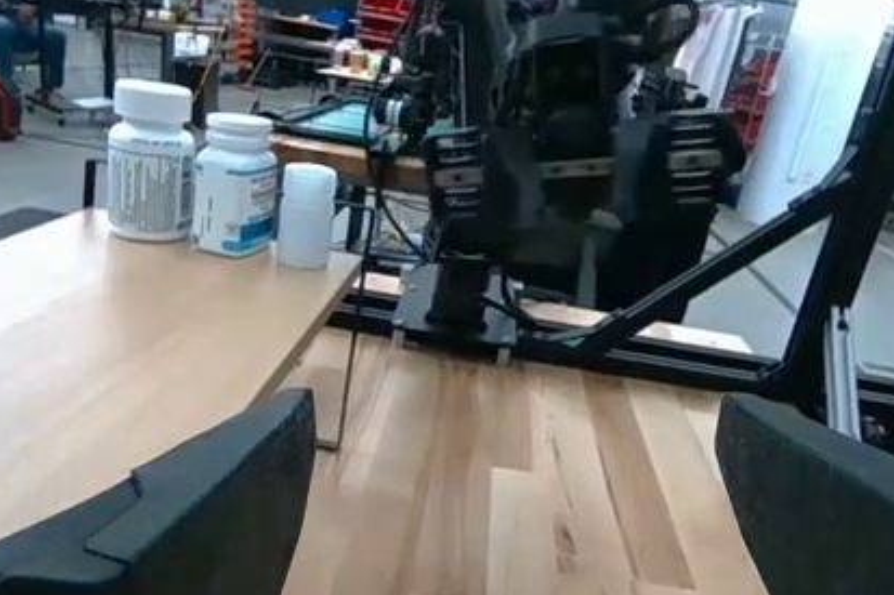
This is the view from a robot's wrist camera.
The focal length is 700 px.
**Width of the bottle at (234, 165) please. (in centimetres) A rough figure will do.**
approximately 5 cm

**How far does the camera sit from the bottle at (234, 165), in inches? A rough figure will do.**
approximately 17 in

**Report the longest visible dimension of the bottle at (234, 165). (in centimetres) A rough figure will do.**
approximately 9 cm

